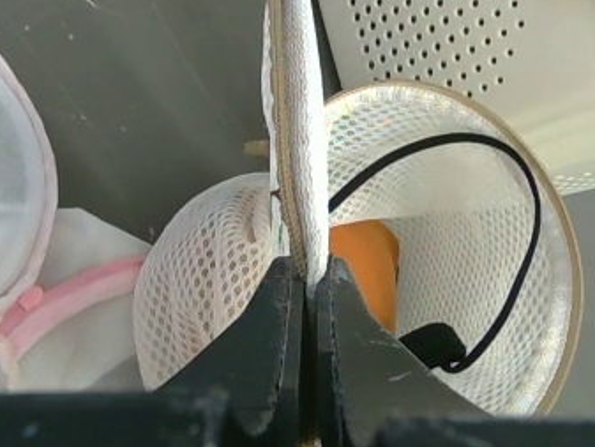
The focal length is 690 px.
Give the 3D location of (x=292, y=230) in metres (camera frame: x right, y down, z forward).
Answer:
(-0.001, 0.001, 0.129)

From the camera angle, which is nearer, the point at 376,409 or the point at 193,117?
the point at 376,409

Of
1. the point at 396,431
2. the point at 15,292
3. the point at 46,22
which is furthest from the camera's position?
the point at 46,22

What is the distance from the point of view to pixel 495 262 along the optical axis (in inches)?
11.99

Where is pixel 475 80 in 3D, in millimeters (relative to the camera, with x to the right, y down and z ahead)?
(91, -73, 346)

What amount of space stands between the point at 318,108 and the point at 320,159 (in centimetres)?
1.1

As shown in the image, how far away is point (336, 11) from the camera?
42.2cm

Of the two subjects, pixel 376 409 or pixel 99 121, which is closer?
pixel 376 409

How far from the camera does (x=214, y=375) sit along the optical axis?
8.5 centimetres

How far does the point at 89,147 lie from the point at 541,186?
211 mm

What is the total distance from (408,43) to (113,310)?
0.213 meters

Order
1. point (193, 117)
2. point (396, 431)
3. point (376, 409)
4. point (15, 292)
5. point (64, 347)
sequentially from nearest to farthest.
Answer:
point (396, 431) → point (376, 409) → point (15, 292) → point (64, 347) → point (193, 117)

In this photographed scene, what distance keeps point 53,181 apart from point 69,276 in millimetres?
42

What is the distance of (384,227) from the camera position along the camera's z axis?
1.109ft

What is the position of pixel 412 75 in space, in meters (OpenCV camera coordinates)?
(0.064, -0.083, 0.380)

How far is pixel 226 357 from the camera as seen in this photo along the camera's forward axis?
9.1cm

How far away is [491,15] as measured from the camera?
0.331 metres

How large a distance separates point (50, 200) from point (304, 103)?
197mm

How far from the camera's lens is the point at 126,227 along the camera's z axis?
338 millimetres

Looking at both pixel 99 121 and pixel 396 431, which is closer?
pixel 396 431

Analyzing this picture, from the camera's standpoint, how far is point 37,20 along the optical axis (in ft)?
1.096

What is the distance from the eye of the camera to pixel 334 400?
76 millimetres

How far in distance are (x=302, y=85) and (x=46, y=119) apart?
0.227 metres
